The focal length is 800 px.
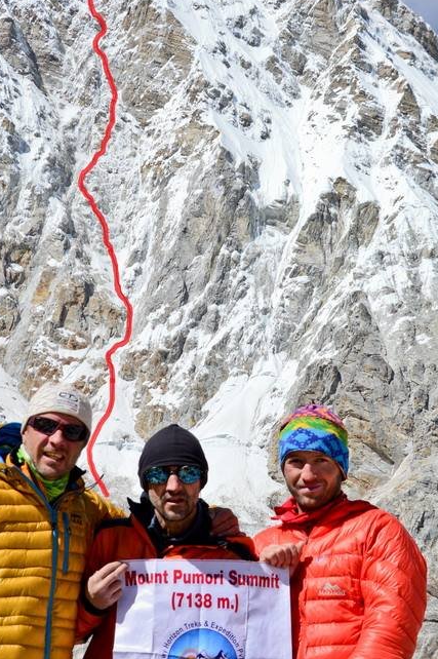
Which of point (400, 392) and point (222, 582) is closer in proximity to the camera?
point (222, 582)

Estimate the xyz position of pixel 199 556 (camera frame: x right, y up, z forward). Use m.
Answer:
(-0.12, -1.43, 5.04)

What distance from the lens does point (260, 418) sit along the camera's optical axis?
3126 inches

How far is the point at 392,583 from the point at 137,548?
5.18ft

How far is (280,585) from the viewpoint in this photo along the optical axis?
5.00 meters

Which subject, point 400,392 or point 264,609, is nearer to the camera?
point 264,609

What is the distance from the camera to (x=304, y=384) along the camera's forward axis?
7515 cm

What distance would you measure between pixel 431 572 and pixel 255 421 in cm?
4127

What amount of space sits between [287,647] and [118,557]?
3.86 ft

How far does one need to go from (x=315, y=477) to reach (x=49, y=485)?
1.75 m

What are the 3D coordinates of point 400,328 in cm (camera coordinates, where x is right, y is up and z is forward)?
(1668, 1, 7450)

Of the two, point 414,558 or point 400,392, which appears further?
point 400,392

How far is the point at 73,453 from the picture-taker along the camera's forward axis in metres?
5.20

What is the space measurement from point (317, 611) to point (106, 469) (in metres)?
70.2

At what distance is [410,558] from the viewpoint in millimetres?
4981

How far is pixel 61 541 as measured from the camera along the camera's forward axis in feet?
16.3

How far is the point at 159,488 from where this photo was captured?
5206mm

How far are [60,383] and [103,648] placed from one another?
5.98 feet

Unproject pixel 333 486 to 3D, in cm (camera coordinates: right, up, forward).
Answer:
(77, -105, 541)

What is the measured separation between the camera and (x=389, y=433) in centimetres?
6805

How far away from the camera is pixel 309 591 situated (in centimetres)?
506
